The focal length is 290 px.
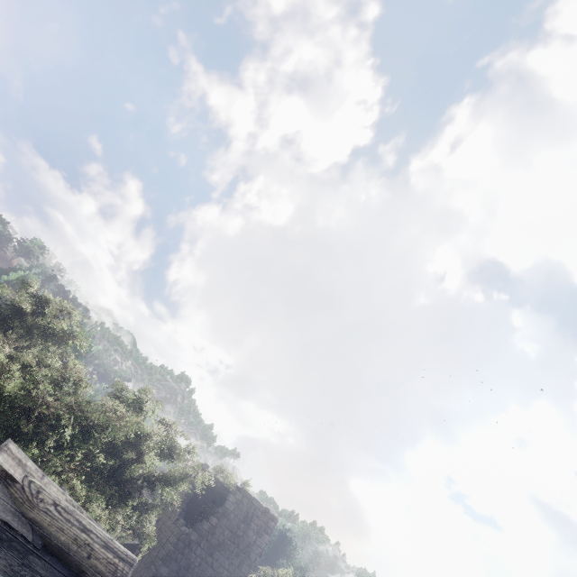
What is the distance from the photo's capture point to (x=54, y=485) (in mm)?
4141

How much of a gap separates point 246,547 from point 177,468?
39.5 ft

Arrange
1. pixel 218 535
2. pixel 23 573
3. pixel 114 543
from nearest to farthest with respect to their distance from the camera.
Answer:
pixel 23 573
pixel 114 543
pixel 218 535

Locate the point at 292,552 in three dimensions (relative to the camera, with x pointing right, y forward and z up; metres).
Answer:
(0.56, 40.16, -36.71)

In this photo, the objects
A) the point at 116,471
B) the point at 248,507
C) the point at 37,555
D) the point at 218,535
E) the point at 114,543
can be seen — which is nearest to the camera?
the point at 37,555

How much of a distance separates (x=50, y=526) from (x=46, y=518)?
11 cm

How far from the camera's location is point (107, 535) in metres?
3.93

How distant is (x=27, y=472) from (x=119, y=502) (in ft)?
38.6

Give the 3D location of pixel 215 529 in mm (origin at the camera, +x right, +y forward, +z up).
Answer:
(-4953, 19688, -16458)

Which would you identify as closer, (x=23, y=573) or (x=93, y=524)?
(x=23, y=573)

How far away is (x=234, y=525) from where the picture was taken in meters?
20.4

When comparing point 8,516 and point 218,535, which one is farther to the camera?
point 218,535

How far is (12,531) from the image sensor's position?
3.41m

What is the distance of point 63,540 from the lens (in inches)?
143

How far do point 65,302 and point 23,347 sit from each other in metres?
2.96

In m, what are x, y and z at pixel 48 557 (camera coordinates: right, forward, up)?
(-2.95, 3.54, -3.30)

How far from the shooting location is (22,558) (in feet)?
10.9

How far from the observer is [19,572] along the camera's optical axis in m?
3.20

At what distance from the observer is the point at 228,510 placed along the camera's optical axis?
20422 mm

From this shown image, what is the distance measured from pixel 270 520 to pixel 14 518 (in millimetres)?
23361

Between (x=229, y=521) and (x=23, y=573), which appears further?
(x=229, y=521)

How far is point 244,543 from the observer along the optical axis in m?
20.3

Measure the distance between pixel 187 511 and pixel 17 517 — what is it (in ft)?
85.1
